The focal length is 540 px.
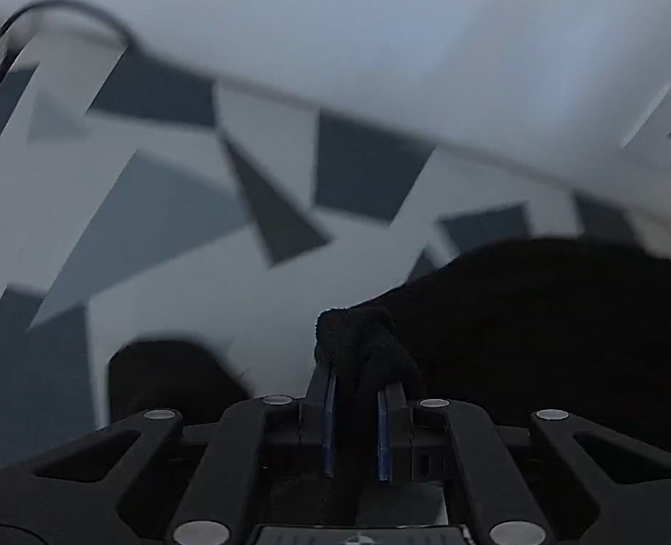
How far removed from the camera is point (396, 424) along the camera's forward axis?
10.7cm

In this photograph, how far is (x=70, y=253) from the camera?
321 millimetres

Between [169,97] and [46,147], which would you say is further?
[169,97]

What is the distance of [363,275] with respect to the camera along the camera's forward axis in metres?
0.380

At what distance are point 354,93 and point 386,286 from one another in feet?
0.615

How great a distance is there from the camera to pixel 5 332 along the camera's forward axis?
0.278 meters

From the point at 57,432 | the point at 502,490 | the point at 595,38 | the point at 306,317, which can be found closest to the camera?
the point at 502,490

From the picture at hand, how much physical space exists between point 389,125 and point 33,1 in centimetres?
34.9

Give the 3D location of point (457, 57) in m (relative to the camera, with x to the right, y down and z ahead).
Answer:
(0.103, -0.183, 0.435)

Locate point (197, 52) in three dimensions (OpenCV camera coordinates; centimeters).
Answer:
(-12.0, -18.9, 43.8)

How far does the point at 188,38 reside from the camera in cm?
42.7

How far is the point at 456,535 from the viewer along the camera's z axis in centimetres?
6.3

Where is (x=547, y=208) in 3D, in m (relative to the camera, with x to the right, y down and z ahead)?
(0.205, -0.061, 0.504)

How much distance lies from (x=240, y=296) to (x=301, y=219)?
8.2cm

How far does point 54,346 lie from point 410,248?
0.259 meters

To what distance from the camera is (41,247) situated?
31.6 centimetres

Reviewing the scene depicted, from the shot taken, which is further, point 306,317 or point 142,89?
point 142,89

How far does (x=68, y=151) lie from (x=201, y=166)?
4.03 inches

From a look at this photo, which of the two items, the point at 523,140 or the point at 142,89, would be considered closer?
the point at 142,89

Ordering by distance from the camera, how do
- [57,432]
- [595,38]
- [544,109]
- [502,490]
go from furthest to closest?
[544,109], [595,38], [57,432], [502,490]

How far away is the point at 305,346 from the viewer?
1.092 feet

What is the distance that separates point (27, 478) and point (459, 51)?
1.472 ft

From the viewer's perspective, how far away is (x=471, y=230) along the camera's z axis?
17.52 inches
